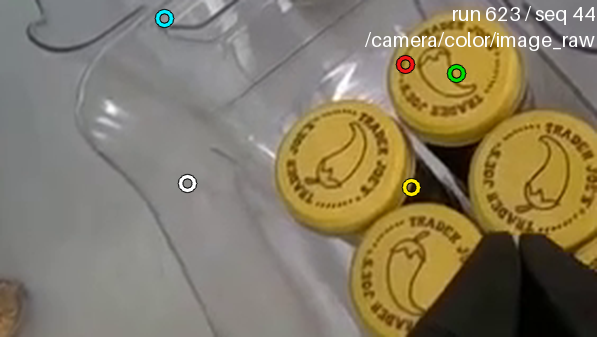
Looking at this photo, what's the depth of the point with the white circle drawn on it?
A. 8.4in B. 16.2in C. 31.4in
B
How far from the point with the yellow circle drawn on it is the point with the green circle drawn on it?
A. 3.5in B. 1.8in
B
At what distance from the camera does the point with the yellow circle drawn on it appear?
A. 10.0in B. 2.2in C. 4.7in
A
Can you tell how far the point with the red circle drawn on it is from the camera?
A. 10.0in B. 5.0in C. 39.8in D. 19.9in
A
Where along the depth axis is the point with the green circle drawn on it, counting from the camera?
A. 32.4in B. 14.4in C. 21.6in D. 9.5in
D
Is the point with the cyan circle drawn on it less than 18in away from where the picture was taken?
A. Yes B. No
A
